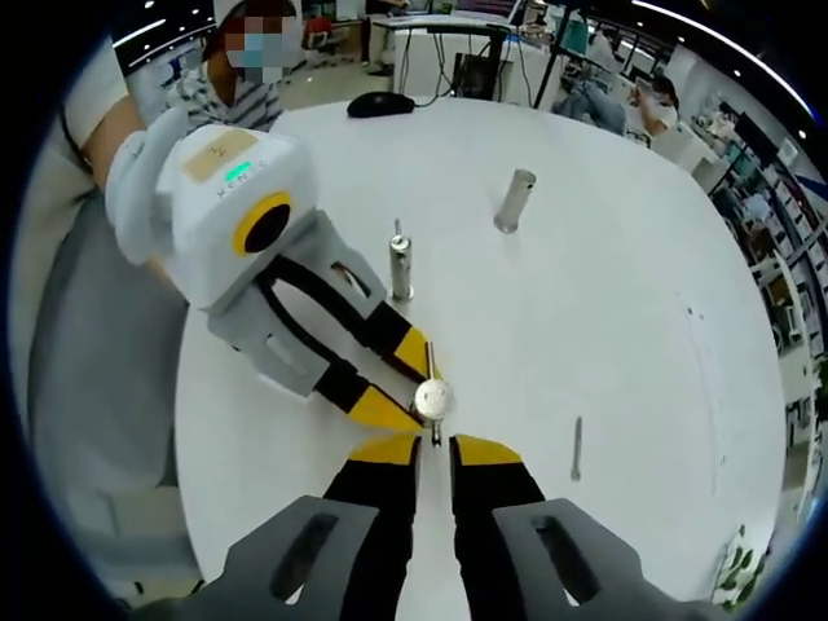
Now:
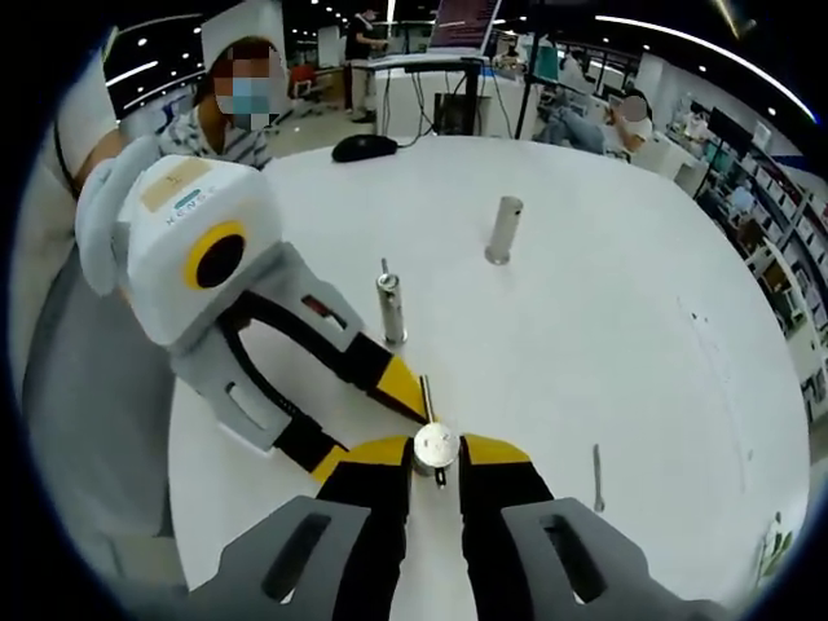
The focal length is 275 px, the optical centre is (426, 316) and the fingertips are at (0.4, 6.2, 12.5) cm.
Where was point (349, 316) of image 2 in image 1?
[374, 285]
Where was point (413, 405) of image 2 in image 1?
[419, 368]
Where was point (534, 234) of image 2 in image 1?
[545, 209]
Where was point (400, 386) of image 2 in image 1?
[413, 354]
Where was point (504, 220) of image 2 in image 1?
[515, 191]
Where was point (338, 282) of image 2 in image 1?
[362, 249]
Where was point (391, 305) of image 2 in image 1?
[401, 266]
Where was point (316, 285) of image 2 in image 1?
[345, 252]
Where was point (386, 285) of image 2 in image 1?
[398, 246]
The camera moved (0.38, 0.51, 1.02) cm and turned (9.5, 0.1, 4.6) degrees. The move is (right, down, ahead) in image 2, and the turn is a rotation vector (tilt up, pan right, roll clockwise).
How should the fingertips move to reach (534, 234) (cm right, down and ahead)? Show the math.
Same point in image 1: (545, 209)
Lens distortion: too large to triangulate
Depth by eye ≈ 28.2 cm
Right of the camera ≈ 12.1 cm
Down from the camera ≈ -9.1 cm
Offset = (right, down, depth) − fingertips = (12.1, -9.1, 28.2) − (0.4, 6.2, 12.5) = (11.7, -15.3, 15.7) cm
If I closed now, would that point be between the fingertips? no
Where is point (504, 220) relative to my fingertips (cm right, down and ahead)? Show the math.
Same point in image 1: (515, 191)
Lens distortion: too large to triangulate
Depth by eye ≈ 21.5 cm
Right of the camera ≈ 6.5 cm
Down from the camera ≈ -8.1 cm
Offset = (right, down, depth) − fingertips = (6.5, -8.1, 21.5) − (0.4, 6.2, 12.5) = (6.1, -14.3, 9.0) cm
If I closed now, would that point be between the fingertips? no
